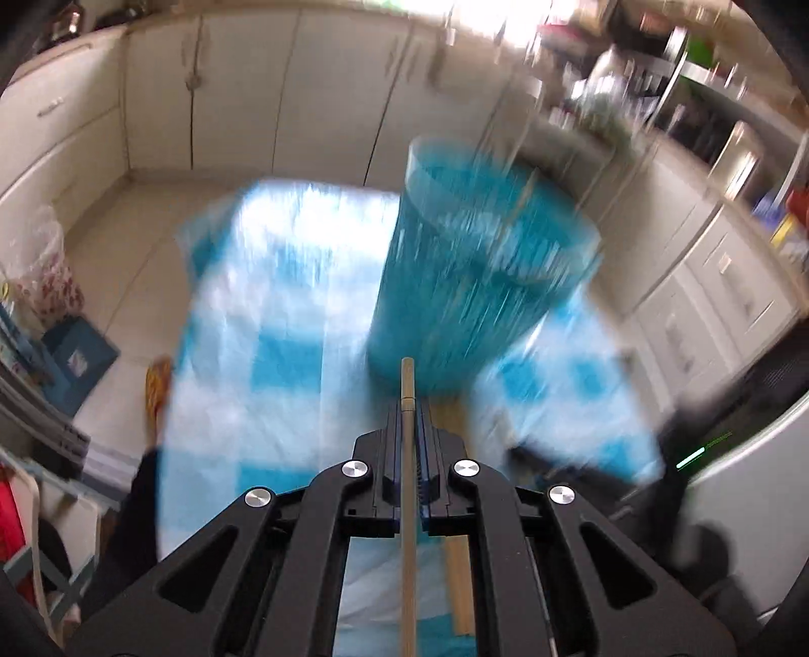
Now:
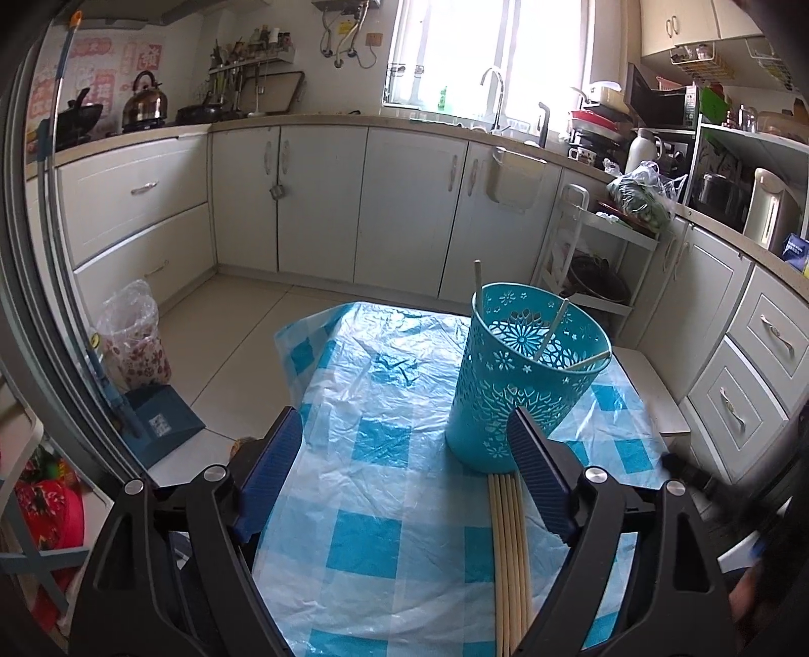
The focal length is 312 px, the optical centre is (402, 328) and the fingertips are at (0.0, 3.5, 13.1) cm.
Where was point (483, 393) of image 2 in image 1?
[415, 295]
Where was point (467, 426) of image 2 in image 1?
[395, 336]
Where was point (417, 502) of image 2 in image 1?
[332, 438]
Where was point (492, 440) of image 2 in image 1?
[426, 353]
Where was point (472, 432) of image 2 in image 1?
[401, 344]
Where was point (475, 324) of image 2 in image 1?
[405, 205]
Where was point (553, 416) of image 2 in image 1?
[502, 331]
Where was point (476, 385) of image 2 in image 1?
[406, 284]
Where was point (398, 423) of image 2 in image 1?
[307, 338]
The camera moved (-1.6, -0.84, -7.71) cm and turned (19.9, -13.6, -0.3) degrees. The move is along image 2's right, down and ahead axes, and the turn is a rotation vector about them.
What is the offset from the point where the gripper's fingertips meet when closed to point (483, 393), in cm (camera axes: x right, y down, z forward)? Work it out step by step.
In image 1: (415, 295)
Lens distortion: too large to triangulate
Depth by eye ~ 23.6 cm
Right of the camera ~ 6.3 cm
Down from the camera ~ 5.1 cm
From the fingertips = (right, down, depth) - fingertips = (6.3, 5.1, 23.6) - (0.0, 3.5, 13.1) = (6.3, 1.6, 10.5) cm
Between the fingers? no
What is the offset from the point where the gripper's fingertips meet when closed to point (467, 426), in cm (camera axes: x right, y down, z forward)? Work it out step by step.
In image 1: (395, 336)
Lens distortion: too large to triangulate
Depth by eye ~ 26.8 cm
Right of the camera ~ 5.9 cm
Down from the camera ~ 8.8 cm
From the fingertips = (right, down, depth) - fingertips = (5.9, 8.8, 26.8) - (0.0, 3.5, 13.1) = (5.9, 5.3, 13.7) cm
Between the fingers? no
